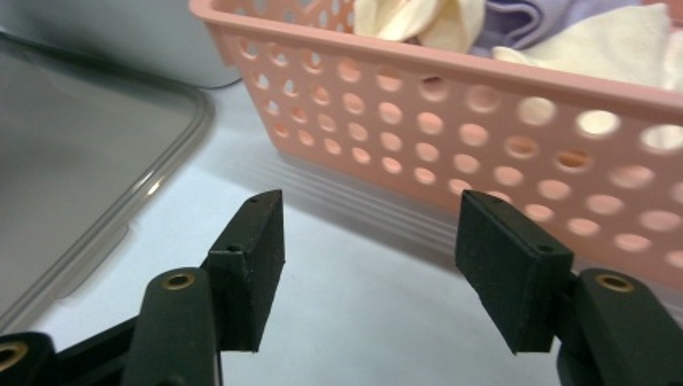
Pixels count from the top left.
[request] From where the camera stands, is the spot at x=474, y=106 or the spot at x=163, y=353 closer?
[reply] the spot at x=163, y=353
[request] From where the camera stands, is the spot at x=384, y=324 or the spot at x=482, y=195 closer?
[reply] the spot at x=482, y=195
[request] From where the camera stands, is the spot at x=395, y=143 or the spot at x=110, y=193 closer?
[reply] the spot at x=395, y=143
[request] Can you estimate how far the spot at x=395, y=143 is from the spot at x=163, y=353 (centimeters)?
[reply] about 11.1cm
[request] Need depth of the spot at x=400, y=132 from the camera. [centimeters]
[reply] about 13.2cm
